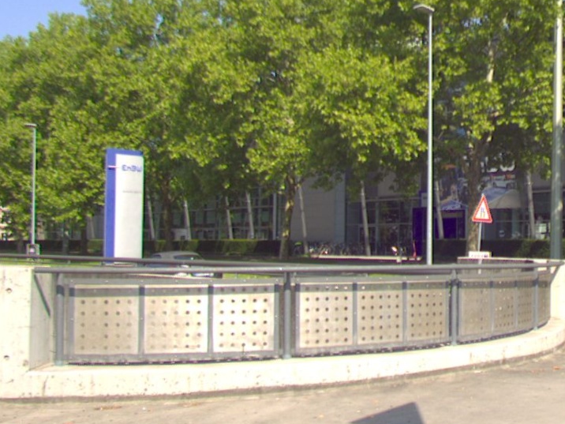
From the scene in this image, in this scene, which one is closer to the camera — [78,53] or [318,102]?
[318,102]

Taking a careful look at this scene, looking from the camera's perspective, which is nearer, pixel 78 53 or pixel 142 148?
pixel 78 53

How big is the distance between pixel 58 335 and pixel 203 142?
105 feet

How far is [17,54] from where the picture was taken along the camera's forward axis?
203 ft

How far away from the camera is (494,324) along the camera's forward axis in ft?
25.8

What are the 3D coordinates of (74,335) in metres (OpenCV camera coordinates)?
(-1.61, 0.95, 6.65)

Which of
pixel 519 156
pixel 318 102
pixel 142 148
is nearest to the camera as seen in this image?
pixel 318 102

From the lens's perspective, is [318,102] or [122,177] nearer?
[318,102]

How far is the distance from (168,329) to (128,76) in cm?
4242

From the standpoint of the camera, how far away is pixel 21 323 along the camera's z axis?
6537 mm

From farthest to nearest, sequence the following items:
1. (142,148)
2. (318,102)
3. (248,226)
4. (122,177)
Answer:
(248,226) → (142,148) → (122,177) → (318,102)

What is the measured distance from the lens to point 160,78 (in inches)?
1875

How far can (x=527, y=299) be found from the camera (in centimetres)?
850

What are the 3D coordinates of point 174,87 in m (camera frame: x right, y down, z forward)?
(-5.14, -6.02, 40.80)

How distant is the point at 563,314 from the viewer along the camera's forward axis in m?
10.7

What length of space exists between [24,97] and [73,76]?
14731 mm

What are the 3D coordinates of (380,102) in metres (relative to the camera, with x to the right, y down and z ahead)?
(3.41, -3.70, 27.19)

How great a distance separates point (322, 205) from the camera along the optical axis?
6985cm

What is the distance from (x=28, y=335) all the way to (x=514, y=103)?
27315 millimetres

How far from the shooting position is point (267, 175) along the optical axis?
117 feet

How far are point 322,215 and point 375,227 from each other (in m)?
5.58

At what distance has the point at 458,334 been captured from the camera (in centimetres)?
748

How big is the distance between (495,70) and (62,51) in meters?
34.2
